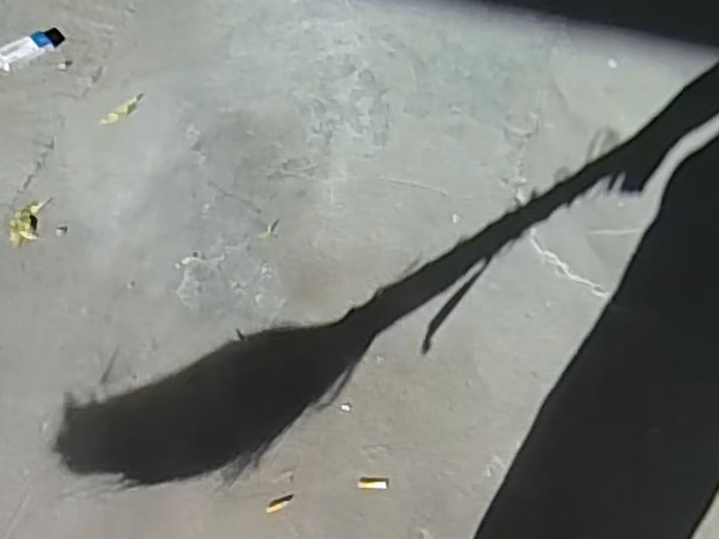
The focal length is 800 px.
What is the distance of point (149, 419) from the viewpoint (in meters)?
1.401

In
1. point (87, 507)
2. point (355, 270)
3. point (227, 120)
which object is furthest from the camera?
point (227, 120)

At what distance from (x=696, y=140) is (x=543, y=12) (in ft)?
1.567

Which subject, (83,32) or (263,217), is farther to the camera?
(83,32)

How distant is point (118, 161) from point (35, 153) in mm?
184

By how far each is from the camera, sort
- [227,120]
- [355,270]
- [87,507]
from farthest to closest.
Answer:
[227,120] > [355,270] > [87,507]

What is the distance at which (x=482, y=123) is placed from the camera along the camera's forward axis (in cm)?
181.0

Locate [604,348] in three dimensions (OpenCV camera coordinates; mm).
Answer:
(470, 151, 1539)

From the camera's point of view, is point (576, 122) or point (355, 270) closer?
point (355, 270)

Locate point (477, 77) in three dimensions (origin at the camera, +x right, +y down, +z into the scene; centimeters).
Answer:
(27.3, -44.5, 185.7)

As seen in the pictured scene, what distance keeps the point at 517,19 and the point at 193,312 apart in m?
1.070

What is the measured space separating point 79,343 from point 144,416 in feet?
0.643

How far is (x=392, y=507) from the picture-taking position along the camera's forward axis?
1354 millimetres

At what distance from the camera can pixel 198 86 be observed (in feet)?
5.964

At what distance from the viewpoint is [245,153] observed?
173.6 centimetres

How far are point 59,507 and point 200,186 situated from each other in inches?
27.57

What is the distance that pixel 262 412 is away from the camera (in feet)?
4.692

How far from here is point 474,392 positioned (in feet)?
4.842

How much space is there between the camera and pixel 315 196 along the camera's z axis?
169.0cm

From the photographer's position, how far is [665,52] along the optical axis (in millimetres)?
1905

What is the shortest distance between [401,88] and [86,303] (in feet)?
2.791

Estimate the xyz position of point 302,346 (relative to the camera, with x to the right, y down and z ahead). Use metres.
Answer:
(-0.107, 0.145, 1.496)
